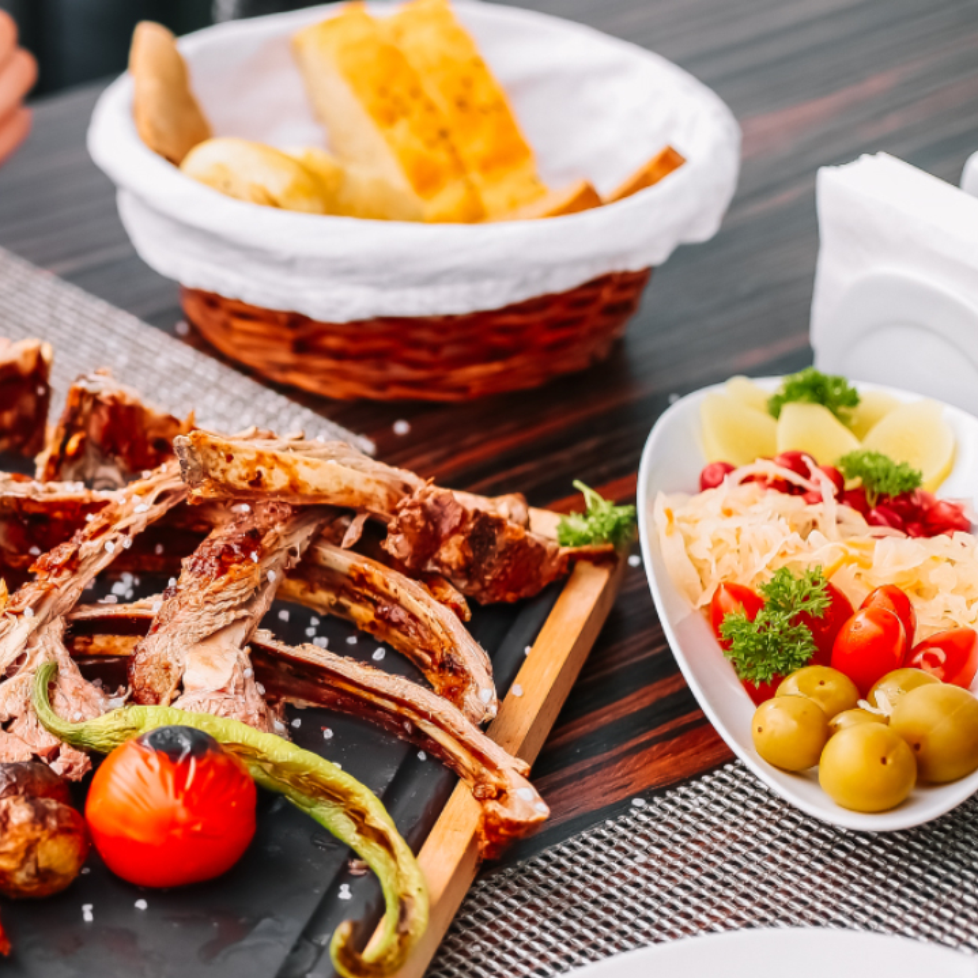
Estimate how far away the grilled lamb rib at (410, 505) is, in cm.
121.0
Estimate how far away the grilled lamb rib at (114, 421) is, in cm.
127.3
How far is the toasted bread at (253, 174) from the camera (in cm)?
135.6
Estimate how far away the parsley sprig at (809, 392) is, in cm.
127.3
